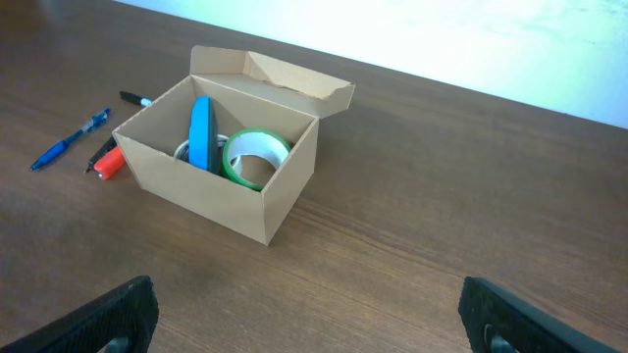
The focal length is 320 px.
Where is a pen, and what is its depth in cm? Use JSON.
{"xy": [99, 119], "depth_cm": 50.0}
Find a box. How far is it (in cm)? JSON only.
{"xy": [273, 96], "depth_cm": 43.5}
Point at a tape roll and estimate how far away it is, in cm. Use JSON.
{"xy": [258, 142], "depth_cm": 41.9}
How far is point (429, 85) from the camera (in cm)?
63.1
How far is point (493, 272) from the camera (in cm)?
37.7
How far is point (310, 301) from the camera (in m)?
0.342
